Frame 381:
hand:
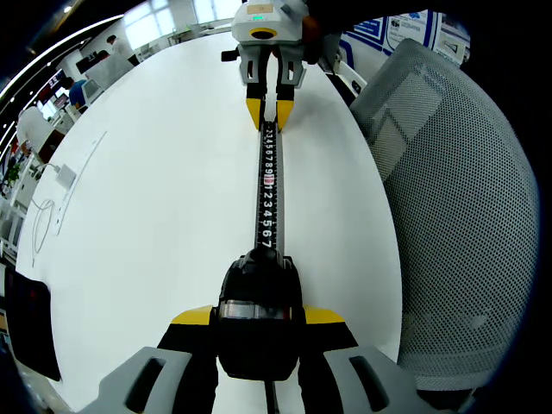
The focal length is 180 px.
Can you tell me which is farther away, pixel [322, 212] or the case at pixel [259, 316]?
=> pixel [322, 212]
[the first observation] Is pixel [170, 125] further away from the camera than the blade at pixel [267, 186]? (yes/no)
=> yes
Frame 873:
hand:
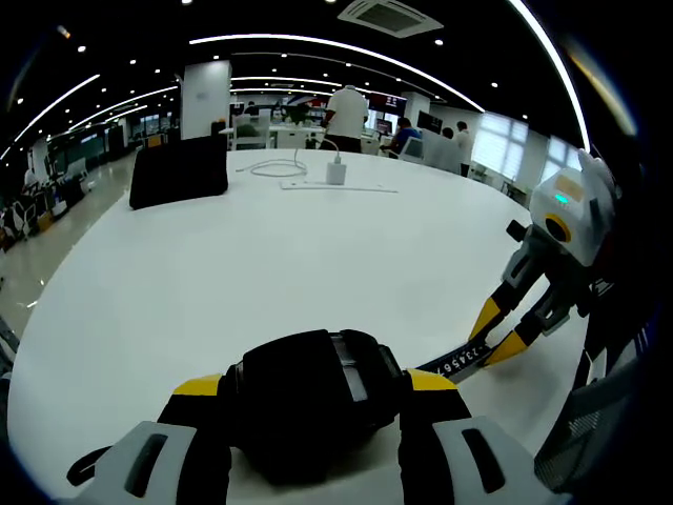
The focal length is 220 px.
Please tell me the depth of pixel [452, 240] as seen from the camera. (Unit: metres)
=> 0.369 m
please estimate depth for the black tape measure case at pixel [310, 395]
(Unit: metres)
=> 0.069 m
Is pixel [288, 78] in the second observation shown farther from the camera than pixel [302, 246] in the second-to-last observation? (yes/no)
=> yes
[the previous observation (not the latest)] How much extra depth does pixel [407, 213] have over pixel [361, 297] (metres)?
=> 0.036 m
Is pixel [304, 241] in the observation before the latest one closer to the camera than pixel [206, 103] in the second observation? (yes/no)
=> yes
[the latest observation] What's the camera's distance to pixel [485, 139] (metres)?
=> 3.675 m
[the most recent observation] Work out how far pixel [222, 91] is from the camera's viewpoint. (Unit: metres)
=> 3.482 m
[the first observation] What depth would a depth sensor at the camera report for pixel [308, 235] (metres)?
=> 0.179 m
